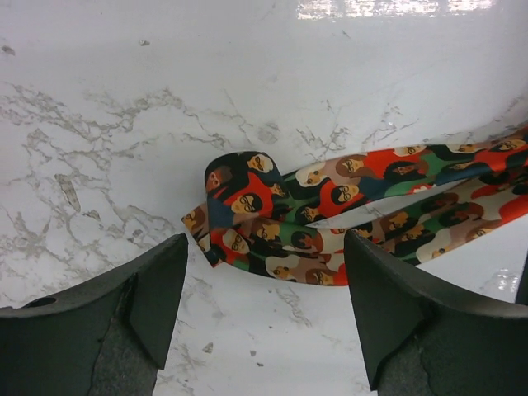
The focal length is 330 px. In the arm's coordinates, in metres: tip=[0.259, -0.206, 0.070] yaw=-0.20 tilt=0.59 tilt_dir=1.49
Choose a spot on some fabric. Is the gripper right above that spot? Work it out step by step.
Fabric: pixel (233, 214)
Spot straight below the gripper: (271, 209)
Error right in the image ≈ -0.017 m
Error up in the image ≈ 0.007 m
Image right, in the arm's axes = (cos(yaw), sin(yaw)) = (cos(-0.20), sin(-0.20)) = (0.980, -0.199)
Image up, in the arm's axes = (-sin(yaw), cos(yaw)) = (0.199, 0.980)
Move = error right · image right + error up · image up = -0.017 · (0.980, -0.199) + 0.007 · (0.199, 0.980) = (-0.015, 0.010) m
New position = tip + move = (0.259, -0.206) + (-0.015, 0.010) = (0.244, -0.196) m
Distance to move = √((-0.015)² + 0.010²) = 0.018 m
Lined up (within 0.02 m)? 0.018 < 0.02, so yes
